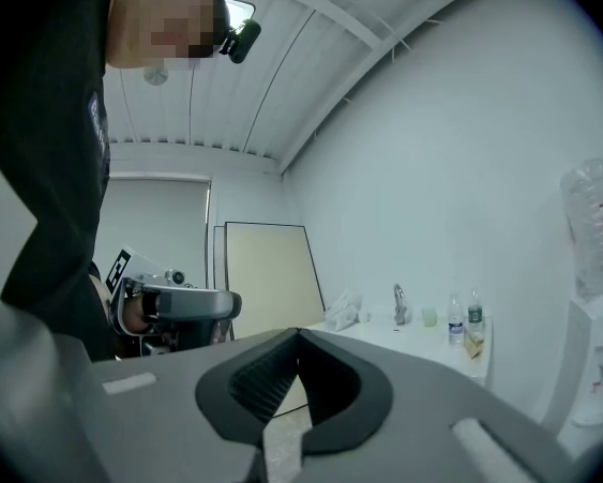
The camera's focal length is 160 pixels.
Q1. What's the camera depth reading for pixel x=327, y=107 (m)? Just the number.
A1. 1.44

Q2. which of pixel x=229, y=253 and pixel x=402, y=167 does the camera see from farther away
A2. pixel x=229, y=253

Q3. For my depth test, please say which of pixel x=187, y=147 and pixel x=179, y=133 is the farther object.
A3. pixel x=187, y=147

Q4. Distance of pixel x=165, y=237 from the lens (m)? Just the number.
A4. 1.60

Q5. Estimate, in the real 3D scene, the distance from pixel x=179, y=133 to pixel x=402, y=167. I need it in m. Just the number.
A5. 2.40

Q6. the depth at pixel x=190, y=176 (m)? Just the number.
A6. 1.80

